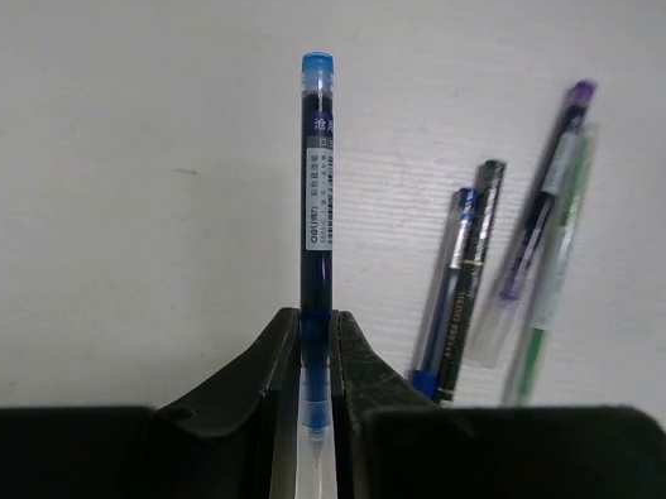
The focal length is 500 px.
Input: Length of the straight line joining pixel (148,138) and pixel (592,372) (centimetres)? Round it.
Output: Approximately 23 cm.
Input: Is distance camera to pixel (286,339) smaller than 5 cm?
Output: No.
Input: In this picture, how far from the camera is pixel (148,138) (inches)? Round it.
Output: It's roughly 8 in from the lens.
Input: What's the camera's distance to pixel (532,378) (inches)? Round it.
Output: 9 in or so.
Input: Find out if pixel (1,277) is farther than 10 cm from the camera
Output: Yes.
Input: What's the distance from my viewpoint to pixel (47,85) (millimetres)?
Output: It's 213 mm away.
